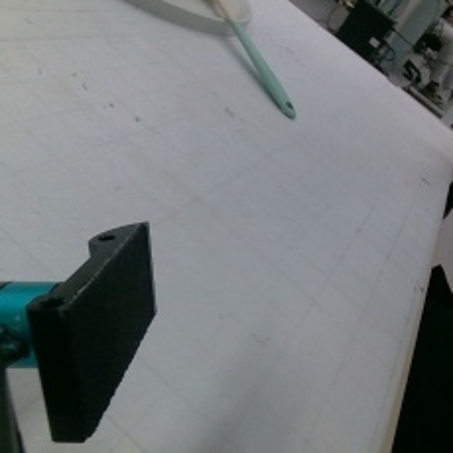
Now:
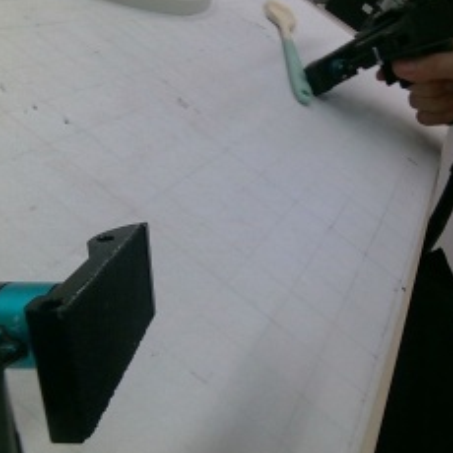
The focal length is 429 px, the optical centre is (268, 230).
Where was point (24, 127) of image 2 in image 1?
[105, 120]
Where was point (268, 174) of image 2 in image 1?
[304, 180]
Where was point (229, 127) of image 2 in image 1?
[269, 136]
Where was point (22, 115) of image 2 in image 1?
[102, 110]
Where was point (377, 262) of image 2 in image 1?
[398, 265]
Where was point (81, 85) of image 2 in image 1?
[147, 90]
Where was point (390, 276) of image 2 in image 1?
[410, 278]
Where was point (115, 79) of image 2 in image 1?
[173, 87]
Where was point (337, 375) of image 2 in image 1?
[369, 353]
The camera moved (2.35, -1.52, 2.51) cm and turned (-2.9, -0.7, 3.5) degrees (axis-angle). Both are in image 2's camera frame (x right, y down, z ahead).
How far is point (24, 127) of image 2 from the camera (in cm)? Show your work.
Match in image 1: (105, 120)
Lens distortion: small
Without the rotation = (105, 120) rotated by (2.9, 0.7, -3.5) degrees = (102, 107)
Parallax in x = 102 - 24 = 78 px
Pixels from centre = 102 - 268 = -166 px
Depth = (focal length · move right - pixels from centre · move ahead) / parallax = (429 · 2.35 - (-166) · 2.51) / 78 = (1008.15 - (-416.66)) / 78 = 1424.81 / 78 = 18.3 cm
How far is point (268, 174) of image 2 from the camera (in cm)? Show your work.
Match in image 1: (304, 180)
Lens distortion: small
Without the rotation = (304, 180) rotated by (2.9, 0.7, -3.5) degrees = (306, 155)
Parallax in x = 306 - 268 = 38 px
Pixels from centre = 306 - 268 = 38 px
Depth = (focal length · move right - pixels from centre · move ahead) / parallax = (429 · 2.35 - 38 · 2.51) / 38 = (1008.15 - 95.38) / 38 = 912.77 / 38 = 24.0 cm
